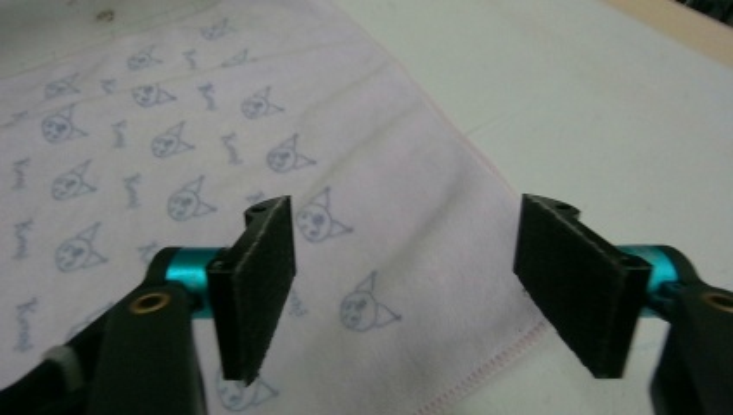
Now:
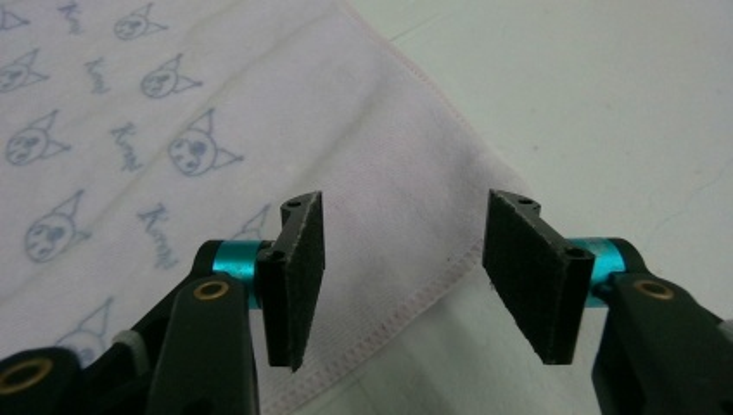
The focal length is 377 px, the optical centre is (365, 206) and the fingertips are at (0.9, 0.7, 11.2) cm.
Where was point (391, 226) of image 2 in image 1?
[472, 296]
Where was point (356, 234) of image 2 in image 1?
[445, 301]
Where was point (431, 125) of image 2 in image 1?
[502, 215]
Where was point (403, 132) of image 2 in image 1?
[481, 220]
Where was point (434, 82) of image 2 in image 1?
[505, 176]
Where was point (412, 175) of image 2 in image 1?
[488, 256]
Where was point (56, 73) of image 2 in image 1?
[200, 143]
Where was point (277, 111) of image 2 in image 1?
[378, 192]
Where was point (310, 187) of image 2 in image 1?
[408, 260]
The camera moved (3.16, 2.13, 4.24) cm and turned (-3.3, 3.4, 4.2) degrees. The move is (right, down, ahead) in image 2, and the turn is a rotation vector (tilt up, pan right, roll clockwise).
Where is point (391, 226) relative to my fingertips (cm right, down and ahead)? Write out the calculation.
Match in image 1: (472, 296)
Lens distortion: small
Corrected for the turn = (472, 296) rotated by (3.3, -3.4, -4.2) degrees = (452, 265)
Parallax in x = 452 − 391 = 61 px
Pixels from centre = 452 − 365 = 87 px
Depth = (focal length × move right − pixels from centre × move ahead) ÷ parallax = (377 × 3.16 − 87 × 4.24) ÷ 61 = (1191.32 − 368.88) ÷ 61 = 822.44 ÷ 61 = 13.5 cm
Right of the camera = (x − centre x) × depth ÷ focal length = (391 − 365) × 13.5 ÷ 377 = 0.9 cm
Down from the camera = (y − centre y) × depth ÷ focal length = (226 − 206) × 13.5 ÷ 377 = 0.7 cm
Offset = (right, down, depth) − fingertips = (0.9, 0.7, 13.5) − (0.9, 0.7, 11.2) = (0.0, 0.0, 2.3) cm
Between the fingers? no
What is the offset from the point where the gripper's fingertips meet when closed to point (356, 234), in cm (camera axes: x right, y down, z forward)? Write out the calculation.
Match in image 1: (445, 301)
Lens distortion: small
Corrected for the turn = (445, 301) rotated by (3.3, -3.4, -4.2) degrees = (427, 272)
Parallax in x = 427 − 356 = 71 px
Pixels from centre = 427 − 365 = 62 px
Depth = (focal length × move right − pixels from centre × move ahead) ÷ parallax = (377 × 3.16 − 62 × 4.24) ÷ 71 = (1191.32 − 262.88) ÷ 71 = 928.44 ÷ 71 = 13.1 cm
Right of the camera = (x − centre x) × depth ÷ focal length = (356 − 365) × 13.1 ÷ 377 = -0.3 cm
Down from the camera = (y − centre y) × depth ÷ focal length = (234 − 206) × 13.1 ÷ 377 = 1.0 cm
Offset = (right, down, depth) − fingertips = (-0.3, 1.0, 13.1) − (0.9, 0.7, 11.2) = (-1.2, 0.3, 1.9) cm
Between the fingers? no
